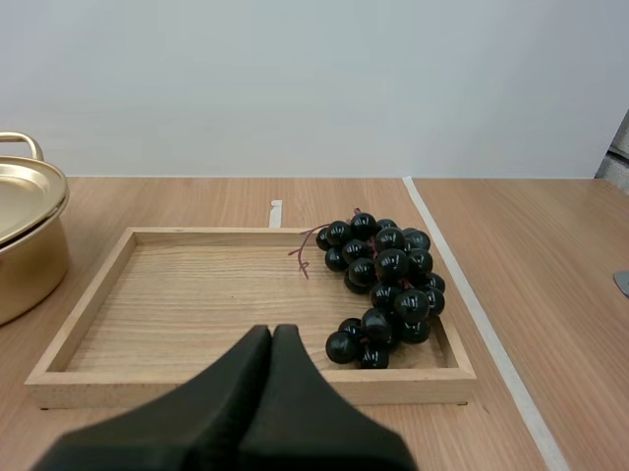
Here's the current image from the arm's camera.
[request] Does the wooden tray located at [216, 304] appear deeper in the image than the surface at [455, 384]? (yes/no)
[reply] Yes.
